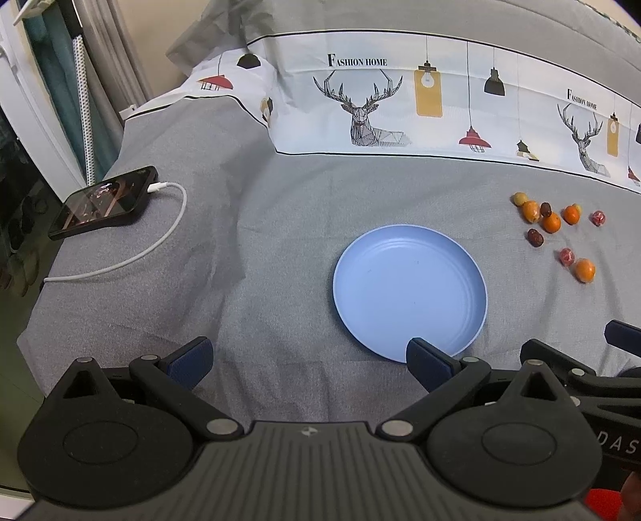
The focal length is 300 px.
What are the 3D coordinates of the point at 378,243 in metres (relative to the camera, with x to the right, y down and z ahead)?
(0.093, -0.034, 0.406)

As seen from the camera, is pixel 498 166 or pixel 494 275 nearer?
pixel 494 275

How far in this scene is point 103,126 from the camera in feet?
1.989

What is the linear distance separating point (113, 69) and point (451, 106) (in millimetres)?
915

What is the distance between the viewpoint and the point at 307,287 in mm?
388

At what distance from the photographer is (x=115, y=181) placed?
0.941 ft

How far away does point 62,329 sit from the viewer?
0.197 metres

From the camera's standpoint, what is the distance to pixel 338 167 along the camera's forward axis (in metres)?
0.522

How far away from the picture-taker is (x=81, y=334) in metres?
0.198

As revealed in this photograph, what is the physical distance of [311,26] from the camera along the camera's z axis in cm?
46.8

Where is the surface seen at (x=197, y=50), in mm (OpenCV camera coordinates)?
(-293, -556, 570)

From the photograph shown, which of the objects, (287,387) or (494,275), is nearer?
(287,387)

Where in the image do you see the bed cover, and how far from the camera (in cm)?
[248,240], 42.3 cm

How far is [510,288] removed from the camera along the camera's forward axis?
354 millimetres

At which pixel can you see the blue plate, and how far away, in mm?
[408,248], 403 mm

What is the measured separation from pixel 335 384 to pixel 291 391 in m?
0.048

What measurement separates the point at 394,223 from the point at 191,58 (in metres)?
0.662

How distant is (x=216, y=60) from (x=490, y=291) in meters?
0.700

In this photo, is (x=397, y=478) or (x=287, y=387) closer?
(x=397, y=478)

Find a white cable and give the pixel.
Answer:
(160,244)
